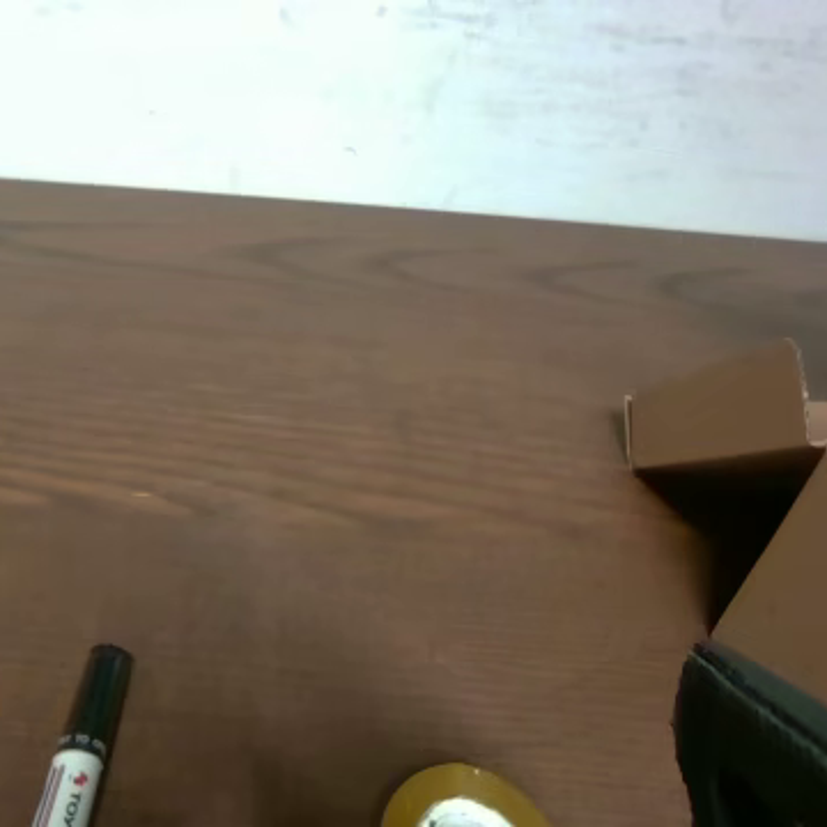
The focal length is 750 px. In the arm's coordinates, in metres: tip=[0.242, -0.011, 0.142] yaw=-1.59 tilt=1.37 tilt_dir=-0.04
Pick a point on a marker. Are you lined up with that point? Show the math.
Marker: at (76, 768)
Where the gripper would land if lowered straight down: below the picture
Gap right in the picture ≈ -0.062 m
Gap up in the picture ≈ 0.057 m
Picture right, in the arm's axes = (cos(yaw), sin(yaw)) = (cos(-1.59), sin(-1.59)) = (-0.019, -1.000)
Picture up, in the arm's axes = (-sin(yaw), cos(yaw)) = (1.000, -0.019)
Move = gap right * picture right + gap up * picture up = -0.062 * (-0.019, -1.000) + 0.057 * (1.000, -0.019) = (0.058, 0.061) m
Goal = tip + move = (0.242, -0.011) + (0.058, 0.061) = (0.300, 0.050) m
Distance to move = sqrt(0.058^2 + 0.061^2) = 0.084 m
Lined up (within 0.02 m)? 0.084 >= 0.02, so no
